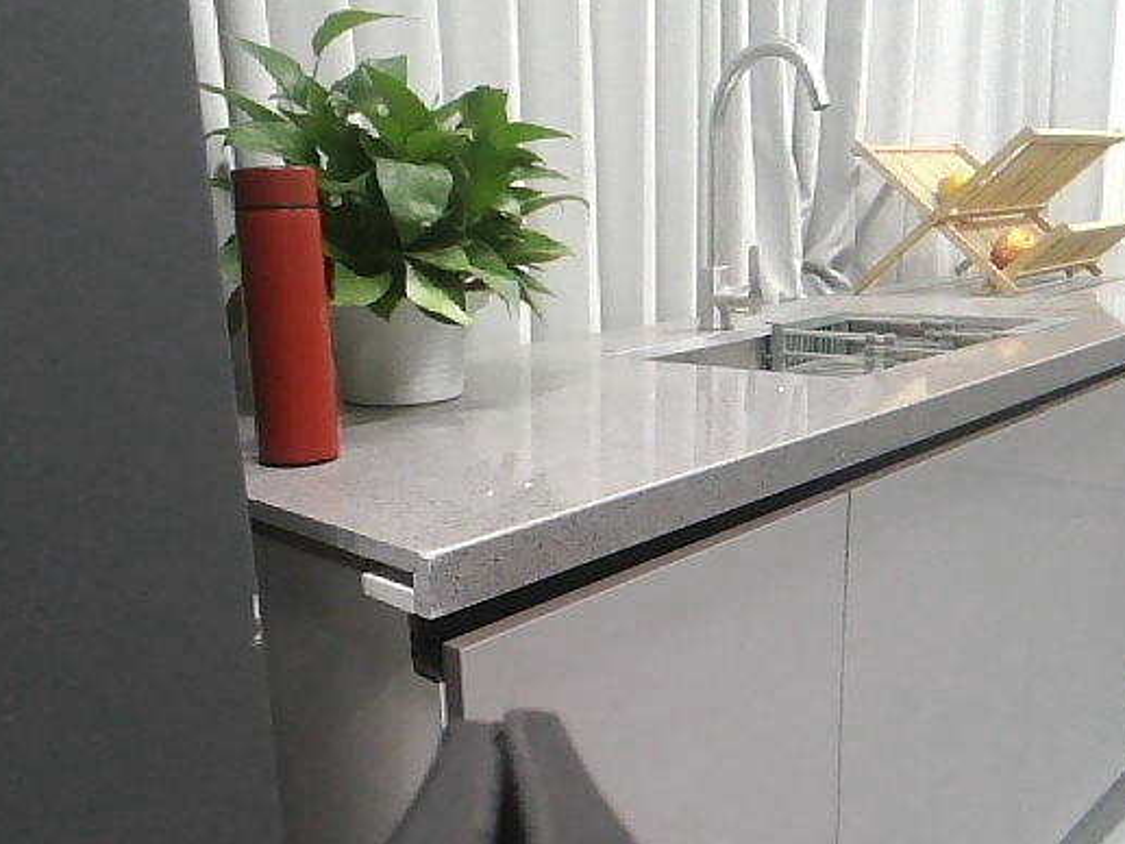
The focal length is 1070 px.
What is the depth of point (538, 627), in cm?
75.1
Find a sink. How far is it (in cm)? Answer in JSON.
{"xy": [843, 338], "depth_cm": 179.8}
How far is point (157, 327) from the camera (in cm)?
48.0
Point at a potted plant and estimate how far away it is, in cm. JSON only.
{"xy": [390, 209], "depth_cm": 103.7}
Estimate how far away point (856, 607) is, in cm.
109.7
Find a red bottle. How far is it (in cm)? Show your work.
Position in the image: (286, 316)
Endpoints: (246, 320), (328, 312)
Span in the image = √((328 - 246)² + (320 - 312)²) = 82 px
Actual span ≈ 6.9 cm
Depth = focal length · actual span / span in the image = 1070 · 6.9 / 82 = 90.0 cm
